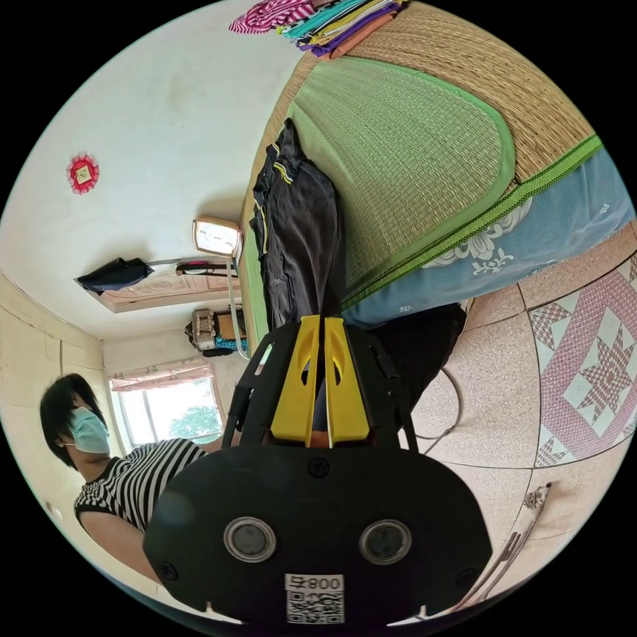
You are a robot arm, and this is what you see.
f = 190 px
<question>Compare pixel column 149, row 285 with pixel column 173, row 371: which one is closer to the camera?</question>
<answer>pixel column 149, row 285</answer>
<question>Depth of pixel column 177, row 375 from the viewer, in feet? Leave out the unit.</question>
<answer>9.4</answer>
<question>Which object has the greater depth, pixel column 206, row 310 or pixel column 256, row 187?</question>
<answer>pixel column 206, row 310</answer>
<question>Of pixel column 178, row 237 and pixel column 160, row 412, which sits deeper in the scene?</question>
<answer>pixel column 160, row 412</answer>
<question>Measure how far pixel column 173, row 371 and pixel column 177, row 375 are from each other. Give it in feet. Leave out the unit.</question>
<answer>0.4</answer>
